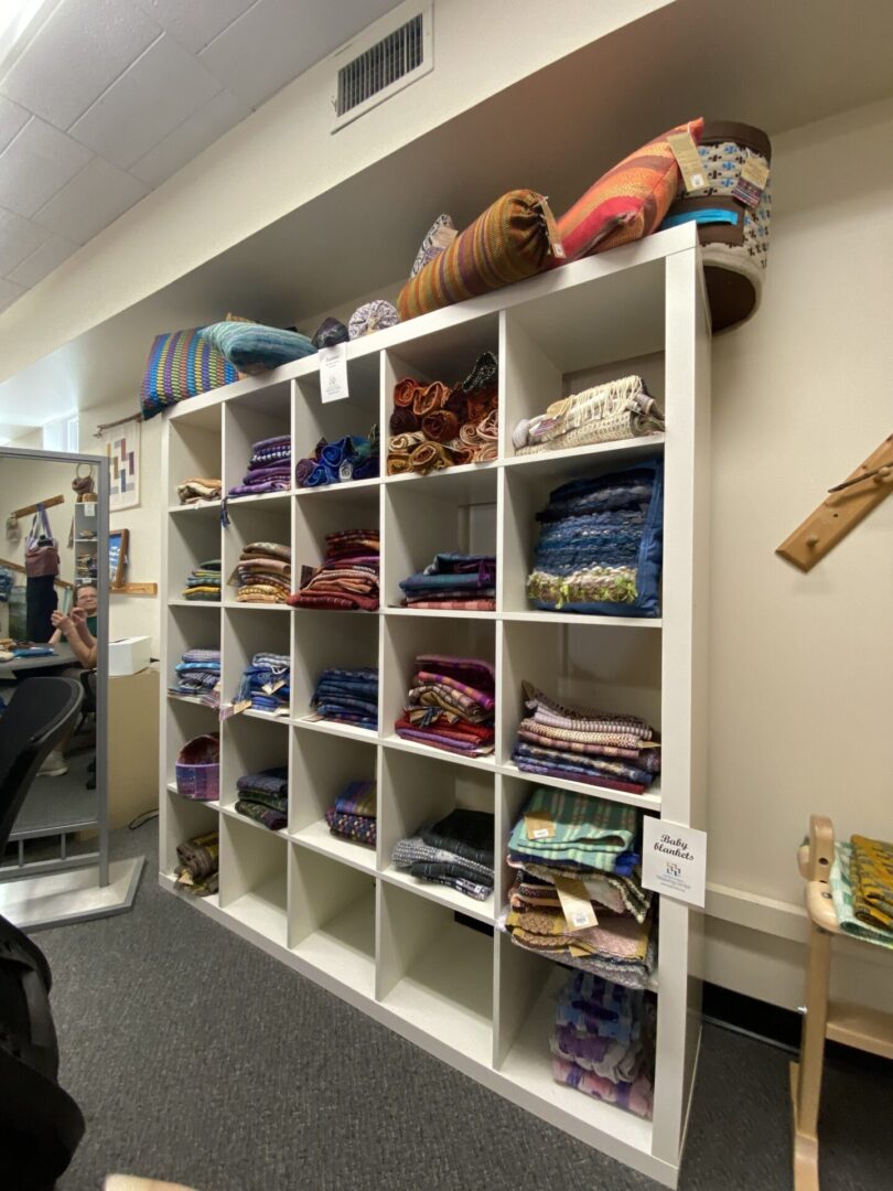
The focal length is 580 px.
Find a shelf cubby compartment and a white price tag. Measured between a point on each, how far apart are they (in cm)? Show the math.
Shelf cubby compartment: pixel (531, 1043), depth ~ 117.4 cm
White price tag: pixel (674, 860), depth ~ 95.6 cm
Gap across the image ~ 51.7 cm
Depth gap = 117.4 - 95.6 = 21.8 cm
Distance = sqrt(gap across the image**2 + depth gap**2) = sqrt(51.7**2 + 21.8**2) = 56.1 cm
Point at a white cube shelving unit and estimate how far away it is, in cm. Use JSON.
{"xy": [561, 655], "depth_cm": 135.7}
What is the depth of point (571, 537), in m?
1.084
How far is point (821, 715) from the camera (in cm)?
114.0
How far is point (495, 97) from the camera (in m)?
1.052
